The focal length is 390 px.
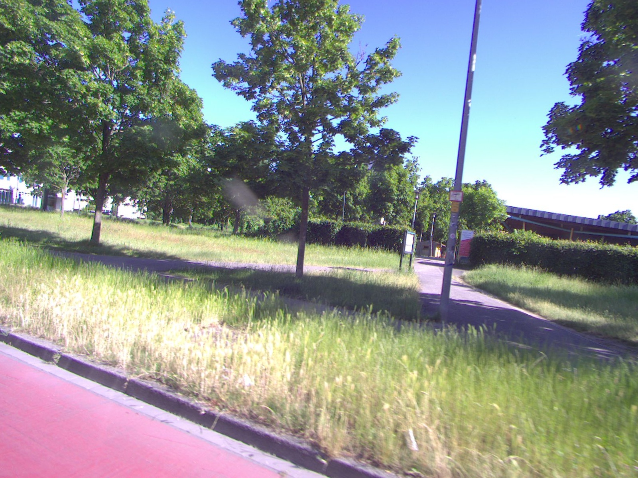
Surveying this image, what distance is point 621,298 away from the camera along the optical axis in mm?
14761

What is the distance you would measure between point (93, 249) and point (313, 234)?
15.3 meters

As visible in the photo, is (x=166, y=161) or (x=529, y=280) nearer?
(x=166, y=161)

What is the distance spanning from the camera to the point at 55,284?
5.97m

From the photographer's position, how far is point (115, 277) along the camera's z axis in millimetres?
7382

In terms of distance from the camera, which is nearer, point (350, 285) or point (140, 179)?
point (350, 285)

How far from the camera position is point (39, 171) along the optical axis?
18.5 metres

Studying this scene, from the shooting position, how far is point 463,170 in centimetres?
759

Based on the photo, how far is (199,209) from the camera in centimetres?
4197

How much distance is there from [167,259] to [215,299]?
884 cm

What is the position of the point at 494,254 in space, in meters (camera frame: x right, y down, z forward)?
(10.12, 0.88, 22.26)

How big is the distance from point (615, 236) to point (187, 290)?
29.8m

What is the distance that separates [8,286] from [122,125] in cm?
966

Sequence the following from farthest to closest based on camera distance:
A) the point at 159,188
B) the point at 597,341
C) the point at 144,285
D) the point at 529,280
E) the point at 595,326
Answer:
1. the point at 159,188
2. the point at 529,280
3. the point at 595,326
4. the point at 597,341
5. the point at 144,285

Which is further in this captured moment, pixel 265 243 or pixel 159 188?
pixel 159 188

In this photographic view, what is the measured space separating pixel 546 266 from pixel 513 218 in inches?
291

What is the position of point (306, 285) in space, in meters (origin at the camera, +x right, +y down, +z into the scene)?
(-0.30, 1.12, 9.95)

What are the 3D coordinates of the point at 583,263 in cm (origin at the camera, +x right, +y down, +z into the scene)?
(1403, 126, 2033)

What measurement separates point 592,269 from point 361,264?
41.4ft

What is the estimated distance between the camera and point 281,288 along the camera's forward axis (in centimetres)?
912

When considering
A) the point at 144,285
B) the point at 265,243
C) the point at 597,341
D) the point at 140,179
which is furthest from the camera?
the point at 265,243

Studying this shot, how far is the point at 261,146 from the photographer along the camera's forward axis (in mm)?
8833

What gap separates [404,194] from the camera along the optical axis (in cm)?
2761
